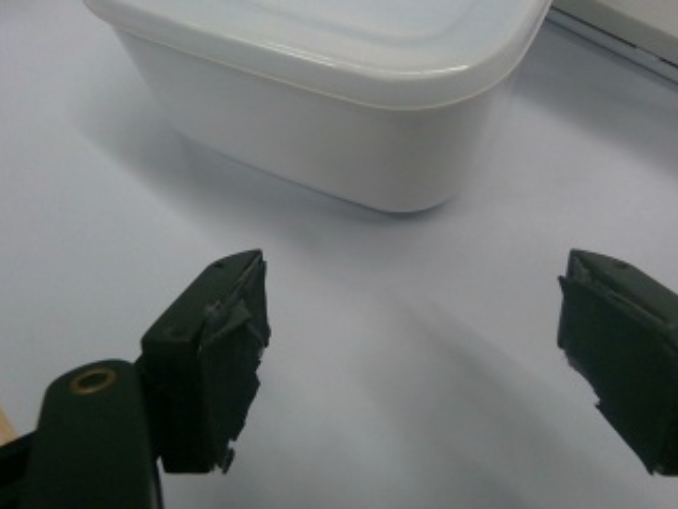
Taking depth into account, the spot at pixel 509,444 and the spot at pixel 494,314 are 1.5 inches apart.
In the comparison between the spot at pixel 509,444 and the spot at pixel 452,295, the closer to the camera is the spot at pixel 509,444.
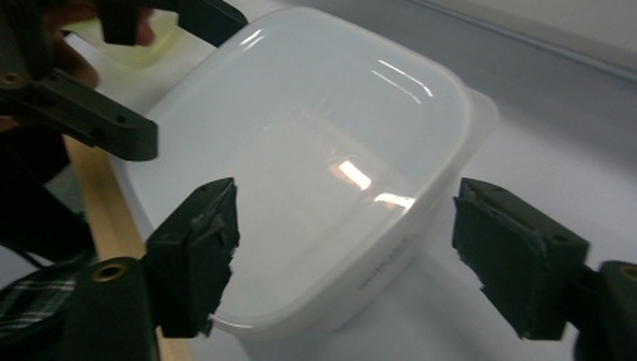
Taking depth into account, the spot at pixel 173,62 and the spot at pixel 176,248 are 10.6 inches apart.
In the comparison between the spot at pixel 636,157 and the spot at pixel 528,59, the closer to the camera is the spot at pixel 636,157.
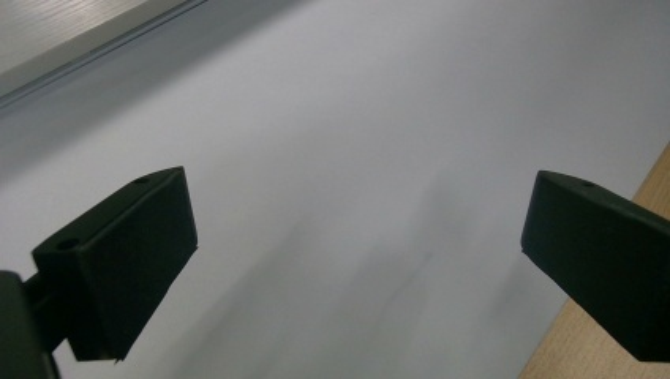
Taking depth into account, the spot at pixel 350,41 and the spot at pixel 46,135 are 6.2 inches apart.
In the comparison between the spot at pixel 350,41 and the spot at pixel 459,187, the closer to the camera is the spot at pixel 459,187.
